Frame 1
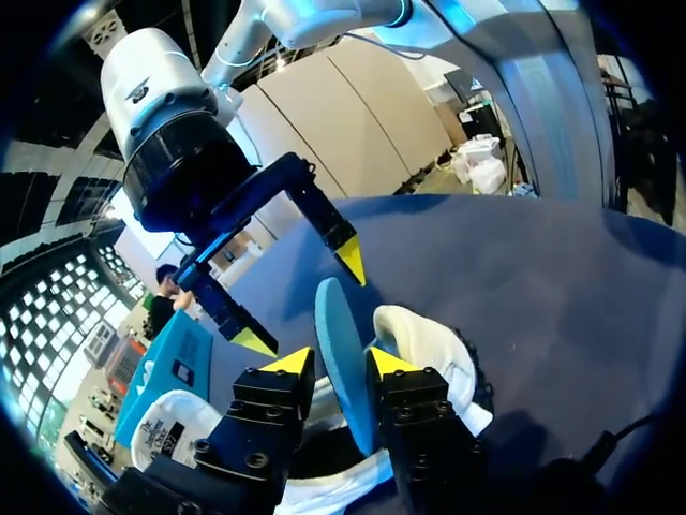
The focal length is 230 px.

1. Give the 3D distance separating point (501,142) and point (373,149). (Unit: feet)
4.7 ft
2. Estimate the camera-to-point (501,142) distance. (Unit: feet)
5.6 ft
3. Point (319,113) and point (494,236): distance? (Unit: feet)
7.1 ft
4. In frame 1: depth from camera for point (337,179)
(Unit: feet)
6.9 ft
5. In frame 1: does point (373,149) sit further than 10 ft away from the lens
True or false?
False
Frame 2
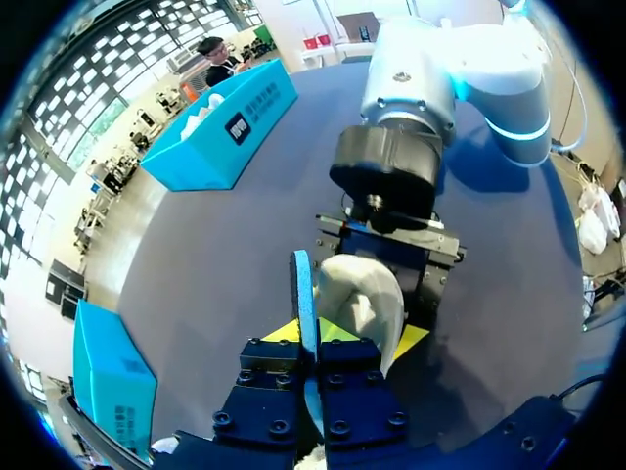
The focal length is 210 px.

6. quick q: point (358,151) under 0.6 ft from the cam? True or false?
True
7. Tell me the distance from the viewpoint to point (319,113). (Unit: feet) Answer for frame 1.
6.0 ft
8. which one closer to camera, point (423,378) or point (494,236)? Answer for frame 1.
Point (423,378)
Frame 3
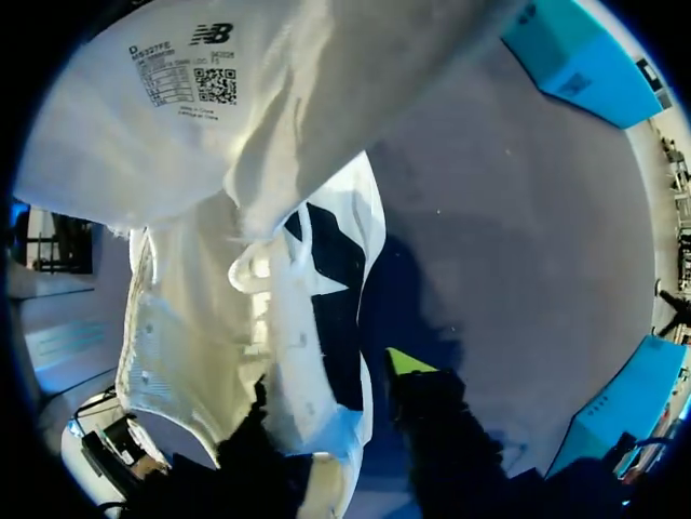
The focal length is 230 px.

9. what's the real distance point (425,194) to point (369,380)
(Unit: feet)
0.4 ft
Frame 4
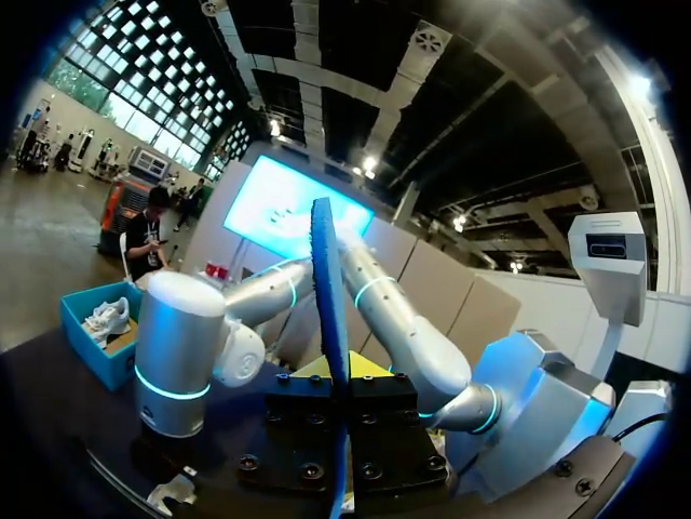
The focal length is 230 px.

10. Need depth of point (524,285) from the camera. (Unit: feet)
7.4 ft
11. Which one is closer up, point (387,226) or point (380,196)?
Point (387,226)
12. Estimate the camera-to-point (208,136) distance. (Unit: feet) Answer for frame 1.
0.3 ft
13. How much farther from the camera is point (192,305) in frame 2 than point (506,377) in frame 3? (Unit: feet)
0.4 ft
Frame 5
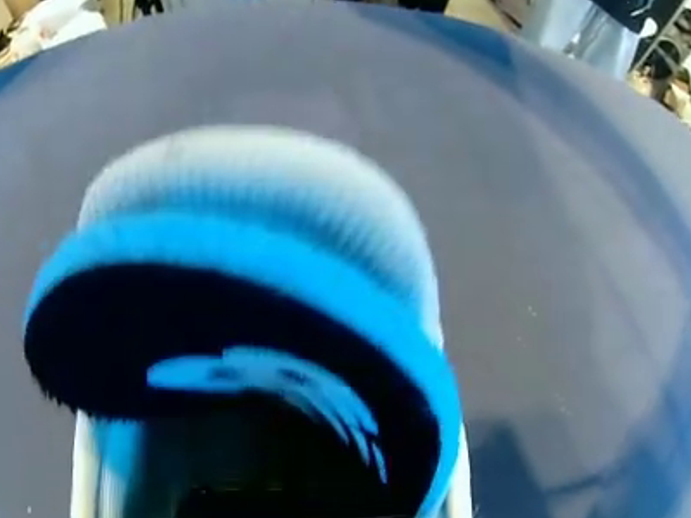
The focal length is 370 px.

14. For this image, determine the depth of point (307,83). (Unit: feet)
0.7 ft
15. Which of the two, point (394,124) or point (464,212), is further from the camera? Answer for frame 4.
Point (464,212)
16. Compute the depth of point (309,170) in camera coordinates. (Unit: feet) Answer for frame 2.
1.1 ft
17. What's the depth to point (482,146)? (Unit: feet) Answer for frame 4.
12.8 ft
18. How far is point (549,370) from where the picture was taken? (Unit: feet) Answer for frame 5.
0.5 ft
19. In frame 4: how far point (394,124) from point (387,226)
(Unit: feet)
13.3 ft
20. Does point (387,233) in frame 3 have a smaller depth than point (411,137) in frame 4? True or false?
True
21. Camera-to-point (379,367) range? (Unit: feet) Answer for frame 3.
0.5 ft
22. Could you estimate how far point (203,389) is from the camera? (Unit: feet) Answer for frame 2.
0.7 ft
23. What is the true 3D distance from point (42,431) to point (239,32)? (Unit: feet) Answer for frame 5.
0.9 ft
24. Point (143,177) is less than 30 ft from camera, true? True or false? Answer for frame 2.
True
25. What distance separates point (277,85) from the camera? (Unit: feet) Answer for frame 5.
0.7 ft
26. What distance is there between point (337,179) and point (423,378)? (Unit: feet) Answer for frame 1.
7.3 ft
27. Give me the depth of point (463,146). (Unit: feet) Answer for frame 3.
0.5 ft
